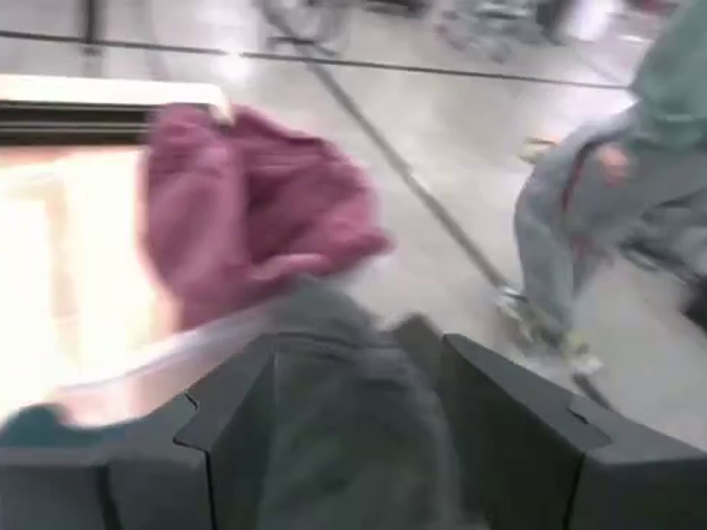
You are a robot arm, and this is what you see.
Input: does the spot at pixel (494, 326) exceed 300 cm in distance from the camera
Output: No.
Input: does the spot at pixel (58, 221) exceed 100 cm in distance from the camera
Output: No.
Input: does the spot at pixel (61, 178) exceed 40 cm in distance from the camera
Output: Yes.
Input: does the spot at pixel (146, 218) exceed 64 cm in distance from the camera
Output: No.
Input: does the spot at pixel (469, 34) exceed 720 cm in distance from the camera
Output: No.
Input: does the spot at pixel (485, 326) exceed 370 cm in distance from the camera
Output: No.
